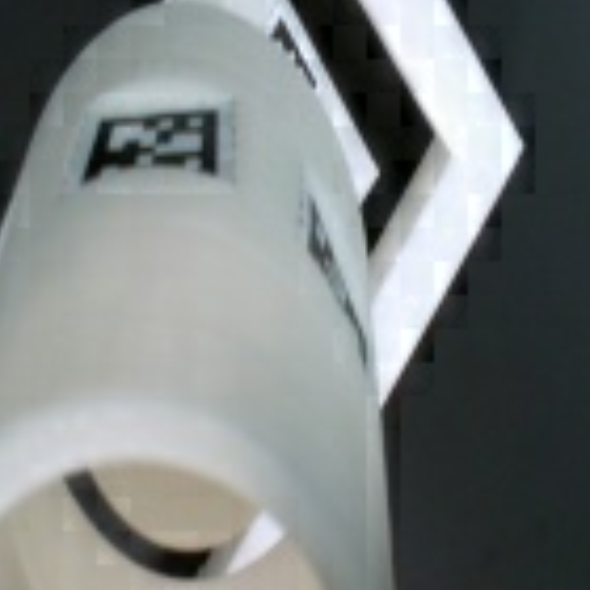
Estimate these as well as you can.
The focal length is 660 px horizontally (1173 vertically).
Measured from the camera, the spot at x=448, y=364 is 11.5 inches away.
The camera depth at the spot at x=402, y=533 is 12.0 inches.
The spot at x=465, y=461 has a depth from the camera of 11.8 inches.
